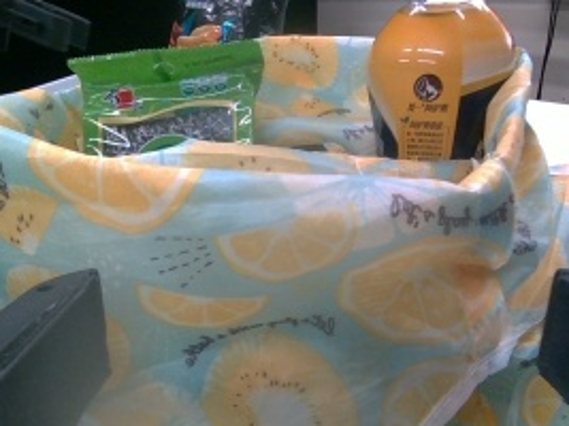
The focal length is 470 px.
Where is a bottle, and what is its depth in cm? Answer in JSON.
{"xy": [442, 56], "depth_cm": 17.9}
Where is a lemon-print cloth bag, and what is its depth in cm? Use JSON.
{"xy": [327, 277], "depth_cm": 11.7}
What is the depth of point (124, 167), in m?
0.111
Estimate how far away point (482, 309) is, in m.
0.125
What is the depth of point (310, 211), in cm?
11.3
